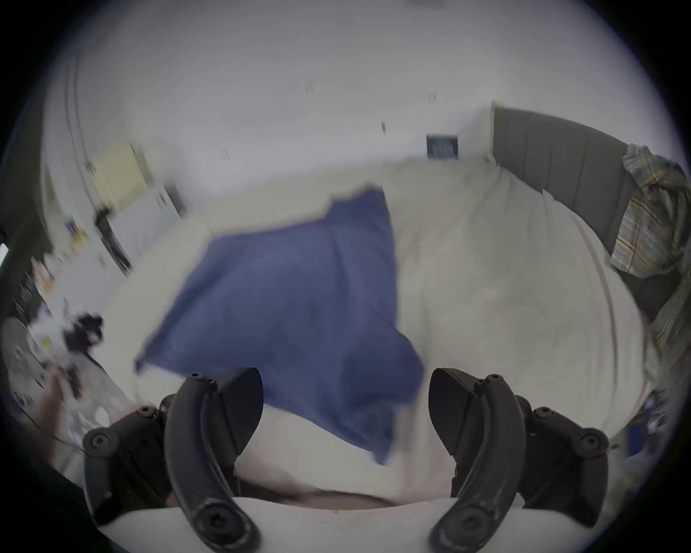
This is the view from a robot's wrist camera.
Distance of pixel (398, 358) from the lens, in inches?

10.1 inches

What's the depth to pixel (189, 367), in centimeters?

30.1 centimeters

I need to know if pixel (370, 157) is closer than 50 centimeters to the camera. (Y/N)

N

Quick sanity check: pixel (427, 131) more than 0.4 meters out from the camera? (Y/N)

Y

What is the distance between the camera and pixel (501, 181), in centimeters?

60.5 centimeters

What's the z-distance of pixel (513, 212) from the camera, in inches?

16.8 inches

